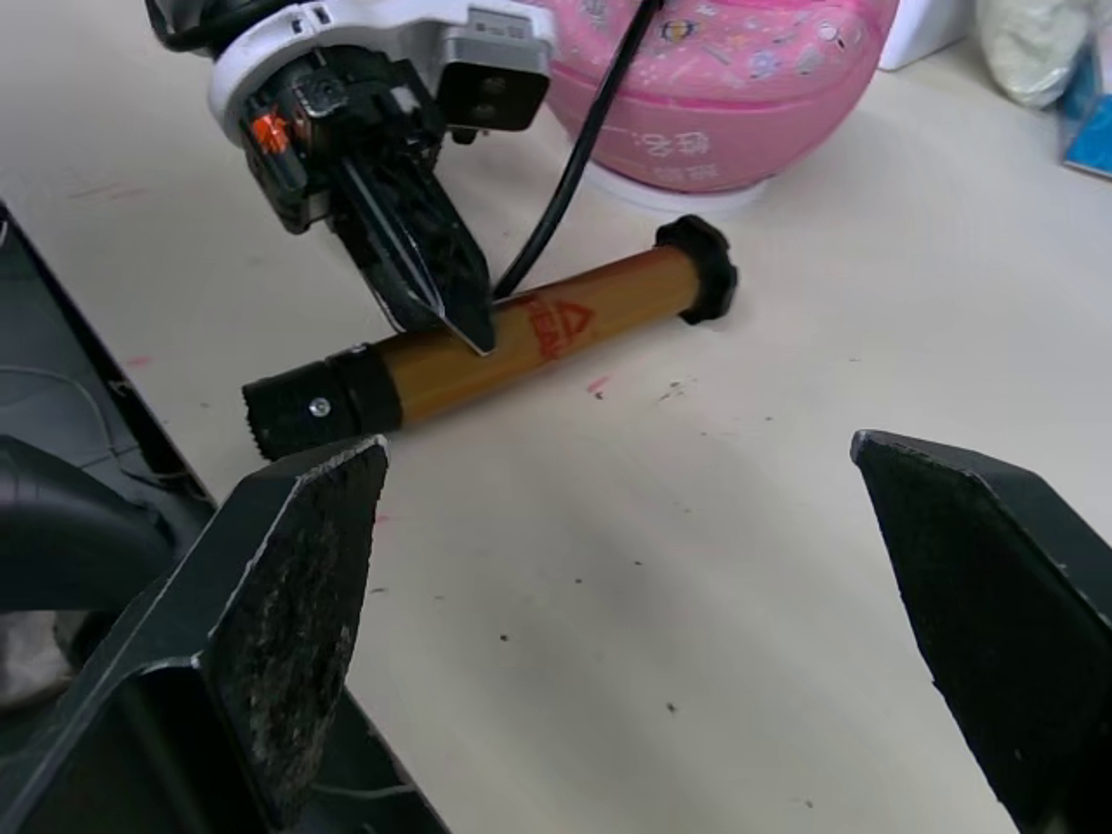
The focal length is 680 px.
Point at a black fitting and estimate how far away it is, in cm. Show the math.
Location: (692, 235)
Endpoints: (683, 218), (717, 317)
Size in the image = √((717 − 683)² + (317 − 218)²) = 105 px
Real size ≈ 4.3 cm
Distance = focal length × real size / size in the image = 680 × 4.3 / 105 = 27.8 cm
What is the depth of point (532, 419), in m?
0.255
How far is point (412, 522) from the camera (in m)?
0.223
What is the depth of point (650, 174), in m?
0.317
